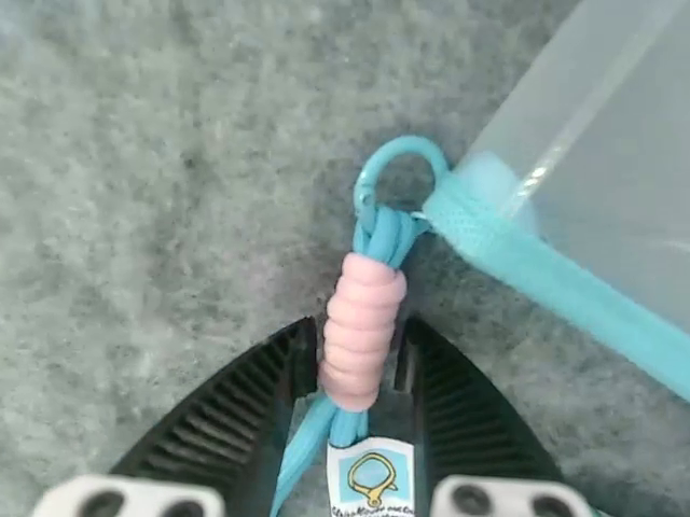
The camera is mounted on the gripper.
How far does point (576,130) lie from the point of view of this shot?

120 mm.

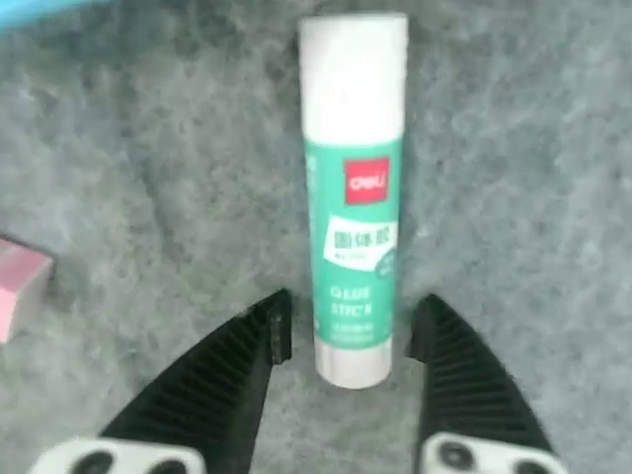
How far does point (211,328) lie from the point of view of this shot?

124 mm.

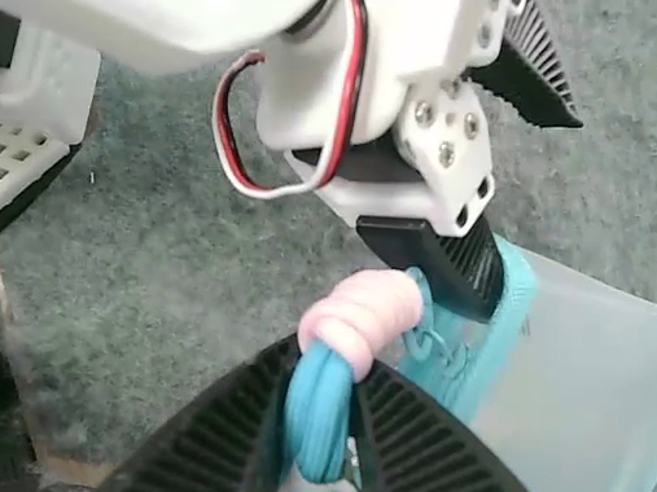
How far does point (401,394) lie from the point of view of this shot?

114 mm.

